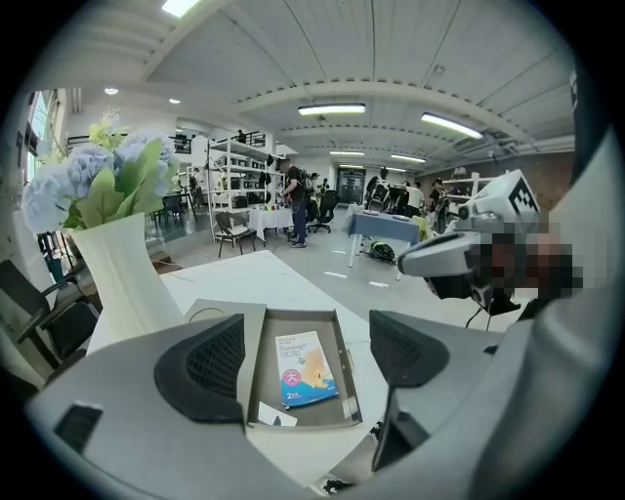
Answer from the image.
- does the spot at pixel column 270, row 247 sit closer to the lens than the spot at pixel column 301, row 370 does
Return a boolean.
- False
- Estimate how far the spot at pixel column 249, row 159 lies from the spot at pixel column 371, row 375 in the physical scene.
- Roughly 351 centimetres
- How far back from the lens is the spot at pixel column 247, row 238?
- Roughly 296 centimetres
